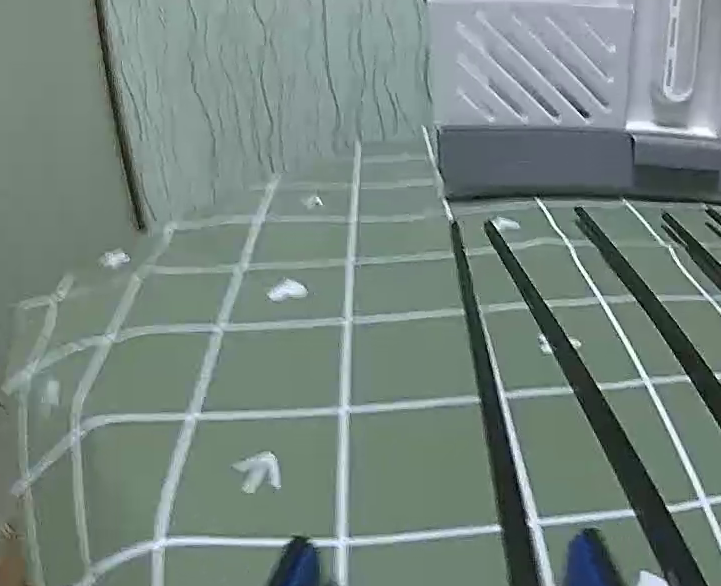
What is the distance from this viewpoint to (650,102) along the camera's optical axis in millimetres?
296

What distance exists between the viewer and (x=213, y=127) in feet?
2.59

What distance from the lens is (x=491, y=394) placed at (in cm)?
18.5

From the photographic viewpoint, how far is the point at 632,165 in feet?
0.99

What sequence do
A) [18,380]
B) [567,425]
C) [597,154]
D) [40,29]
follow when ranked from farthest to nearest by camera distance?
[40,29] → [597,154] → [18,380] → [567,425]

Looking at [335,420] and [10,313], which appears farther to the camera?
[10,313]

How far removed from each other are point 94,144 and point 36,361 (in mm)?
629

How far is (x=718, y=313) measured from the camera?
0.699ft

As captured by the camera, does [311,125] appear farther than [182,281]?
Yes

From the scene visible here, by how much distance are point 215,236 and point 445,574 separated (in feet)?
0.72

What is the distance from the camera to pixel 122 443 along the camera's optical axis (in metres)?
0.18

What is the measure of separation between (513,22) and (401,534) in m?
0.25

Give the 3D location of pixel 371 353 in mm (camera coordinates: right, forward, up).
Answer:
(4, 210, -21)

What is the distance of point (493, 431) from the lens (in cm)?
17.1

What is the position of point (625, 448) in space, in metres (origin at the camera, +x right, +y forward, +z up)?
(0.075, 0.159, -0.043)

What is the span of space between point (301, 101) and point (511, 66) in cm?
48.8

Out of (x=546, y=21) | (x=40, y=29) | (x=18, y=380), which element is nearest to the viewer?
(x=18, y=380)

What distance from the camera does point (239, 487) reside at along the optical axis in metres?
0.16

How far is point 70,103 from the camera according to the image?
2.362ft

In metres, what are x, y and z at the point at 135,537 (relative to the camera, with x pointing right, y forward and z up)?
(-0.063, 0.150, -0.063)

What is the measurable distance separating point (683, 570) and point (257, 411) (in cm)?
13.2

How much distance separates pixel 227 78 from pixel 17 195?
0.966 feet

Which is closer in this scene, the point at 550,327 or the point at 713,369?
the point at 713,369
